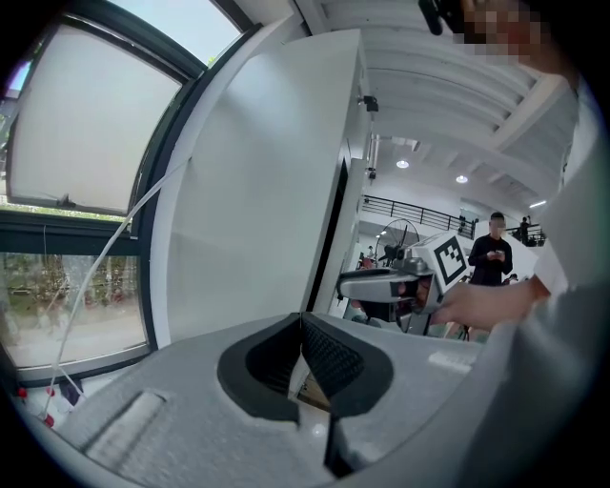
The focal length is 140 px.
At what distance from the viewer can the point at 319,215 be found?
0.17m

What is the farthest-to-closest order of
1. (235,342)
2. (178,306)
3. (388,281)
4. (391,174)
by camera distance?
1. (391,174)
2. (178,306)
3. (388,281)
4. (235,342)

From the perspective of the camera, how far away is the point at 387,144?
4096 millimetres

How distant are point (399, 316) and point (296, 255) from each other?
18.3 centimetres

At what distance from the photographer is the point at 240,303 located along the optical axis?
20.4cm

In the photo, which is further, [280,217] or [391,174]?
[391,174]

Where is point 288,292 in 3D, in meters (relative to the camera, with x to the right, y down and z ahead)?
(-0.020, 0.064, 0.175)

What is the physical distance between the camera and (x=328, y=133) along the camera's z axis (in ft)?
0.54

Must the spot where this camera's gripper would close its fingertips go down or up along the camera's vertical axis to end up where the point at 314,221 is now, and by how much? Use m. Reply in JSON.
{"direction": "up", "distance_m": 0.077}

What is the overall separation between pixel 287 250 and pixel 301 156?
0.13m

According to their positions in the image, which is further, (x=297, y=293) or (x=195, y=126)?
(x=195, y=126)

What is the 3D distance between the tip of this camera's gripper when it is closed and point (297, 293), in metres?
0.06

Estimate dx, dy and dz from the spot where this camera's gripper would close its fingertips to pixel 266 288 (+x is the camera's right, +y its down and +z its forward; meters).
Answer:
(-0.059, 0.010, 0.076)

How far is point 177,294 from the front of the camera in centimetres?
29.3

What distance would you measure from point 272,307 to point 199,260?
7.33 inches

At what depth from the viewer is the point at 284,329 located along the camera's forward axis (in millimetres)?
84

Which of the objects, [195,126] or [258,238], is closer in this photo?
[258,238]

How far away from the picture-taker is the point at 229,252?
0.22 metres

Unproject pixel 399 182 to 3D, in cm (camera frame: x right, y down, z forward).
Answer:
(379.0, -234.8, 485.1)

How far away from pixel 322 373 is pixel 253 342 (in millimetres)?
52

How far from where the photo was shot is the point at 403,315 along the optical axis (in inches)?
6.94

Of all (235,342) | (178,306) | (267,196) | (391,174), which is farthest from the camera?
(391,174)

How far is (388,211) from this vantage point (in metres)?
5.18

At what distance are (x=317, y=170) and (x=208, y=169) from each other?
25.3cm

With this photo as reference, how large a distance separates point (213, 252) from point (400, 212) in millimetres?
6319

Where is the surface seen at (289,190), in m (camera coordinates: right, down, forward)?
(-0.019, -0.067, 0.181)

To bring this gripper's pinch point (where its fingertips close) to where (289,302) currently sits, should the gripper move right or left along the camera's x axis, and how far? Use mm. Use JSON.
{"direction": "left", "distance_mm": 27}
